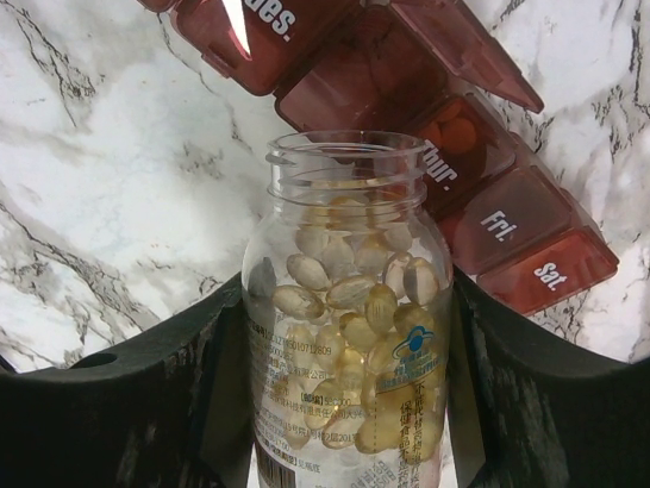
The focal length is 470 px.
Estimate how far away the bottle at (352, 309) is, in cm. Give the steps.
Real size ≈ 4.5 cm
Opposite edges: (248, 309), (449, 309)
Apparent size = 449 − 248 = 201 px
Distance from the camera = focal length × real size / apparent size = 470 × 4.5 / 201 = 10.5 cm
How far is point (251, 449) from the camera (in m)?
0.11
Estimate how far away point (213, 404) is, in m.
0.08
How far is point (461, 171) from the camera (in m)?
0.13
